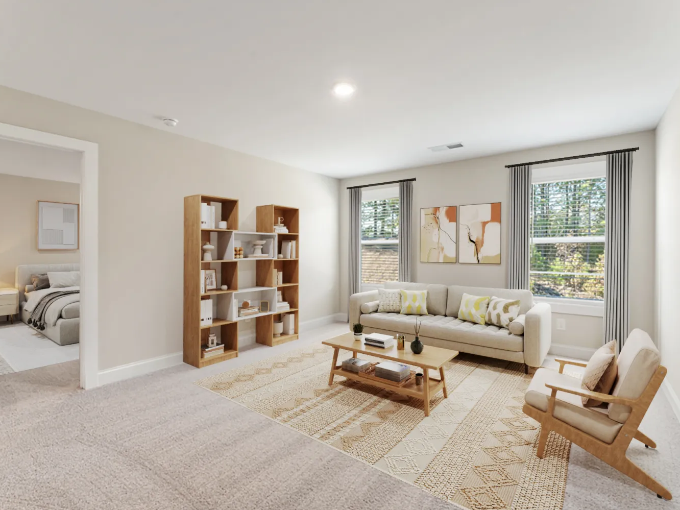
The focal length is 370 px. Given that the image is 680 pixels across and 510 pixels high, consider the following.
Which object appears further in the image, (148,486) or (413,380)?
(413,380)

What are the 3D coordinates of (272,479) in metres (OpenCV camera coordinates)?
(-0.39, 1.31, 2.10)

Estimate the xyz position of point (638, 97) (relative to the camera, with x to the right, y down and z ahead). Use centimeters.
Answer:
(259, -137, 327)

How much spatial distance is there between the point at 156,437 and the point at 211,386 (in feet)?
3.12

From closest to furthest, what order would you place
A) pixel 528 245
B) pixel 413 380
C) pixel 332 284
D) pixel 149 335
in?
pixel 413 380, pixel 149 335, pixel 528 245, pixel 332 284

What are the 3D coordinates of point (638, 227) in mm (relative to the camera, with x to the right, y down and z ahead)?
(3361, -302, 4231)

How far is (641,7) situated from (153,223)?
427cm

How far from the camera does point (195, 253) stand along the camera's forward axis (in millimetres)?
4124

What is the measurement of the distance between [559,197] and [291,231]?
143 inches

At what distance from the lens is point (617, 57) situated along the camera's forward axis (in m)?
2.62

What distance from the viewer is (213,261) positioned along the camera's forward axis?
4237mm

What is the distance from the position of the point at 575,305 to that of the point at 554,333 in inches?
17.2

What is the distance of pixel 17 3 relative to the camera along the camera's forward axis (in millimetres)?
1953

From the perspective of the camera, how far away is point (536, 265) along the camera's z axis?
492 cm

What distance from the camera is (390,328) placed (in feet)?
15.8

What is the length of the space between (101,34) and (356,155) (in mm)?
3376

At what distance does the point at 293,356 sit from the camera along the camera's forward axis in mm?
4460

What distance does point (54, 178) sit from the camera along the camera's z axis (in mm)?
6670

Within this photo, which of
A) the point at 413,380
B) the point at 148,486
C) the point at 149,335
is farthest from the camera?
the point at 149,335

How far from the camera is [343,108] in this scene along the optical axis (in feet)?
11.3

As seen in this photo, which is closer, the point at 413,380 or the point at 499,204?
the point at 413,380

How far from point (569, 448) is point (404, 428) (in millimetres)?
1085

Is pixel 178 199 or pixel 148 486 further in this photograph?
pixel 178 199
